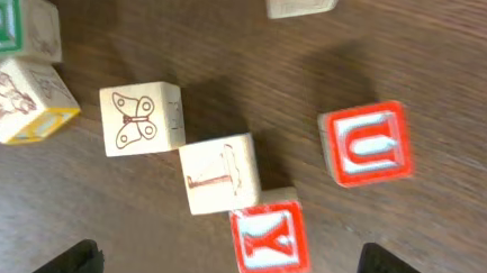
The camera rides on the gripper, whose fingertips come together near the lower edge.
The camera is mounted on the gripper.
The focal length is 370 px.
wrist view, fingers at the green-lettered cube at pixel (11, 17), up or down?
Up.
What distance along the pointing axis separates the jaws from the green-lettered cube at pixel (11, 17)? Answer in cm.
10.1 cm.
Sideways distance, fingertips to the green-lettered cube at pixel (11, 17)? Answer in cm.
Left 10.1 cm.
